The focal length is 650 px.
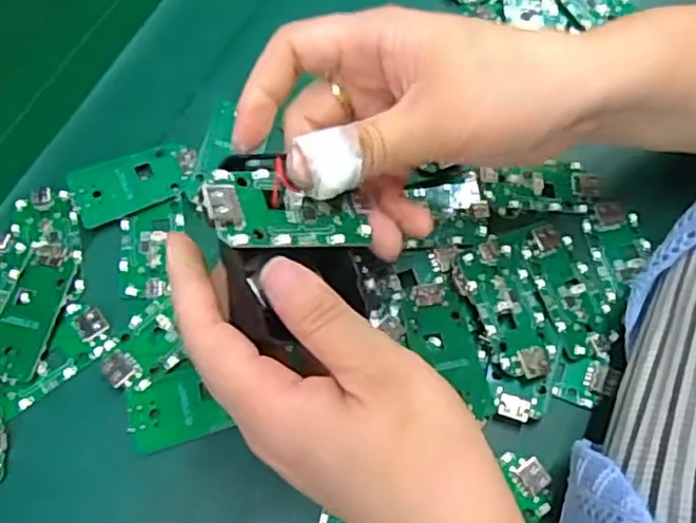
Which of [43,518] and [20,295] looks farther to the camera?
[20,295]

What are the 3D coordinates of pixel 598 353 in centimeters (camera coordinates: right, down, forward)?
(11.6, 4.3, 30.2)

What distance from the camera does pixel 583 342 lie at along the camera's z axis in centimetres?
30.2

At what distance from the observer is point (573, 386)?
0.299m

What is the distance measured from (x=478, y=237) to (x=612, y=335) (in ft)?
0.255

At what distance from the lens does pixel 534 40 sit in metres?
0.224

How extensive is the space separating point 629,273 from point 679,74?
0.113m

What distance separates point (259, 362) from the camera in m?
0.197

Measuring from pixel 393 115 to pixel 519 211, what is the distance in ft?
0.413

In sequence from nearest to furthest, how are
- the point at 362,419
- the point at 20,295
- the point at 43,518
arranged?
1. the point at 362,419
2. the point at 43,518
3. the point at 20,295

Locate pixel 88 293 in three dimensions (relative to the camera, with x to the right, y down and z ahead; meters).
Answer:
(-0.123, 0.015, 0.307)

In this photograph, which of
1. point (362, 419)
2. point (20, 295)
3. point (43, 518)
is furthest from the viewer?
point (20, 295)

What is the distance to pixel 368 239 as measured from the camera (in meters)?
0.238

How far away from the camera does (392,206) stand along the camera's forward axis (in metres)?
0.248

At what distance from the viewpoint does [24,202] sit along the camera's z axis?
32.4cm

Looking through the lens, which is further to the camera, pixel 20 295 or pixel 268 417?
pixel 20 295

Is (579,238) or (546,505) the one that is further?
(579,238)

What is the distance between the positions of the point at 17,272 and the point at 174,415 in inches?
4.06

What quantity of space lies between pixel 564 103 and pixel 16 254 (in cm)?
25.3

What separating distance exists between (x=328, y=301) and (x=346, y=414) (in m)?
0.039

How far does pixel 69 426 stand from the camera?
284 mm

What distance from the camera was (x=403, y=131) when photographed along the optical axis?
223 millimetres

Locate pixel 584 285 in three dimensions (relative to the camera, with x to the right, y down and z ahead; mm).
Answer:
(114, 11, 313)
